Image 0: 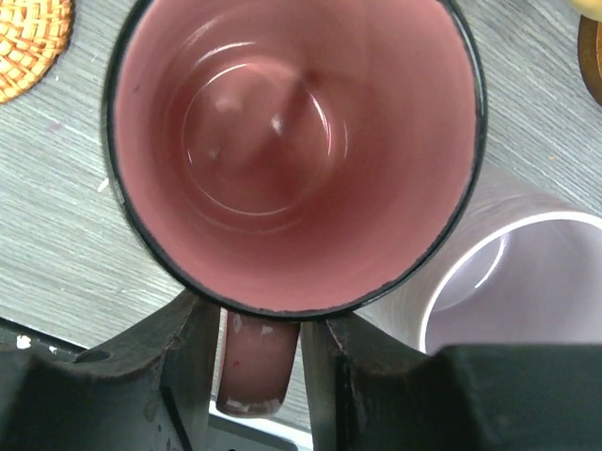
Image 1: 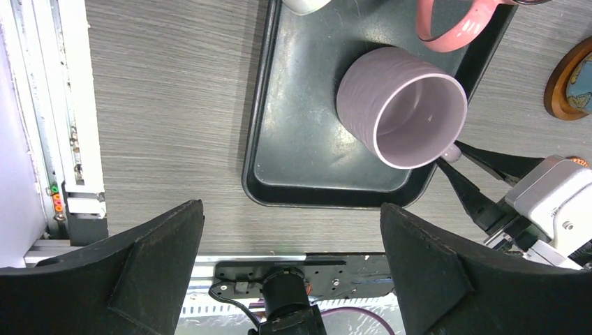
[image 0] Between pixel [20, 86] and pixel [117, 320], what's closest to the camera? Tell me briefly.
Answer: The nearer one is pixel [20, 86].
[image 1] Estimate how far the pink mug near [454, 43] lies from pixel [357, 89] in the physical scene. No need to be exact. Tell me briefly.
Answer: It comes to 9 cm.
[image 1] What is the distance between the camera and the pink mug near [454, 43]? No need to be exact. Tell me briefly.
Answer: Estimated at 21 cm.
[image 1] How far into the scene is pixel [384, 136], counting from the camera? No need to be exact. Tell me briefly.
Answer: I'd say 34 cm.
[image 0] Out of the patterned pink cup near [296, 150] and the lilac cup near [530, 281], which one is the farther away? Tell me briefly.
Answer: My answer is the lilac cup.
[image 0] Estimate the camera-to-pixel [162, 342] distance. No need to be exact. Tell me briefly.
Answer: Approximately 8 cm.
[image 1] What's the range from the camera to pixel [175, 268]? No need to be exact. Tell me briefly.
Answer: Depth: 11 cm.
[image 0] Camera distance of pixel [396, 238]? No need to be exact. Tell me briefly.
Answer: I'd say 10 cm.
